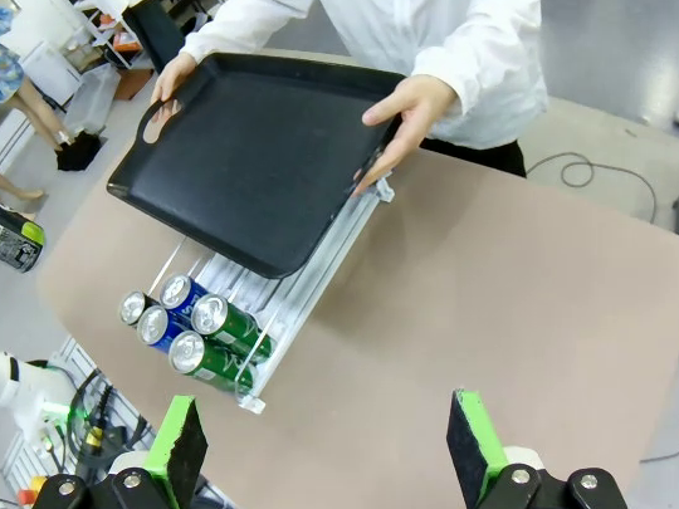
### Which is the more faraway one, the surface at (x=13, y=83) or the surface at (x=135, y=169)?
The surface at (x=13, y=83), I'd say.

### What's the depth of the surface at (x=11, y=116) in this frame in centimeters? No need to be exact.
The depth is 320 cm.

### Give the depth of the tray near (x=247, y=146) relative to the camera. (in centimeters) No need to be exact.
It's about 59 cm away.

